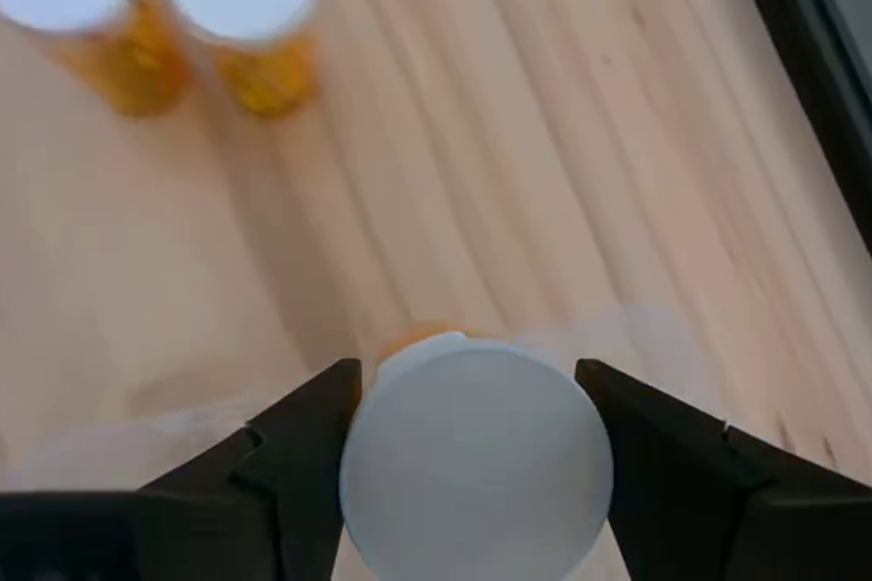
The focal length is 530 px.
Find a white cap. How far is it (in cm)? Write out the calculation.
Position in the image: (476, 441)
Endpoints: (344, 451), (611, 451)
Span in the image = 611 − 344 = 267 px
True span ≈ 4.2 cm
Depth = focal length × true span ÷ span in the image = 530 × 4.2 ÷ 267 = 8.3 cm
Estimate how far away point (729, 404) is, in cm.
25.0
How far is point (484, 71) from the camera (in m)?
0.252
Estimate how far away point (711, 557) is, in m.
0.065
